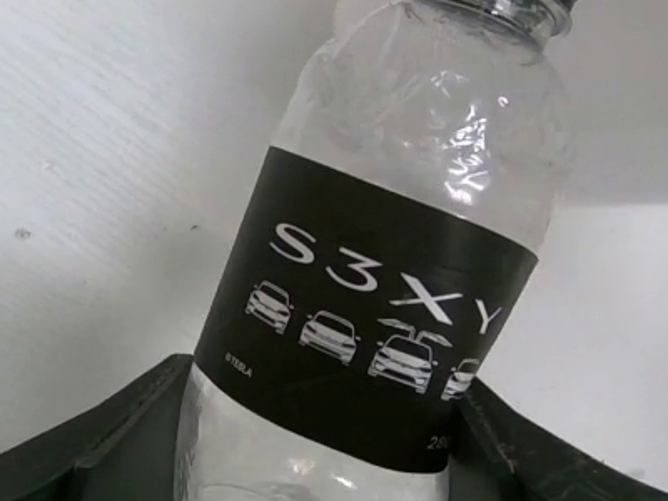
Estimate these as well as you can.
[request] Which one is closer up, the point at 149,92 or the point at 247,358?
[reply] The point at 247,358.
[request] Compute the depth of the black-capped bottle at 384,309 in camera coordinates. I need it in m.
[reply] 0.102 meters.
[request] What's the z-distance of the point at 366,364 from the camera? I need it in m.
[reply] 0.103 meters.
